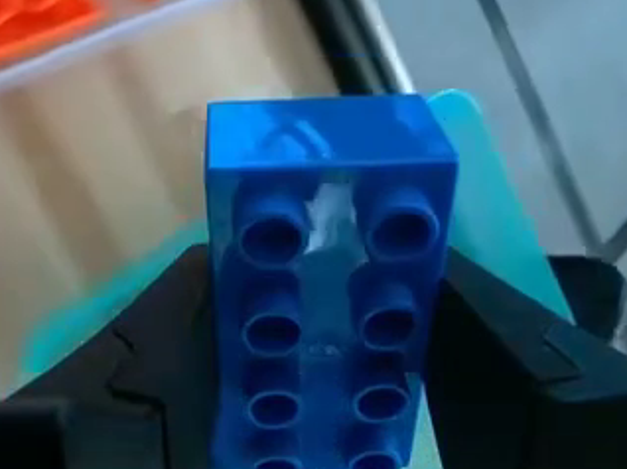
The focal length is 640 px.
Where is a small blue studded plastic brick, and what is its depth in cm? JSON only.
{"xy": [332, 168], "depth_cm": 7.6}
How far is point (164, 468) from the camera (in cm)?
6.5
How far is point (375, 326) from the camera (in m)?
0.087
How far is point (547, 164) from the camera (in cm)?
177.3
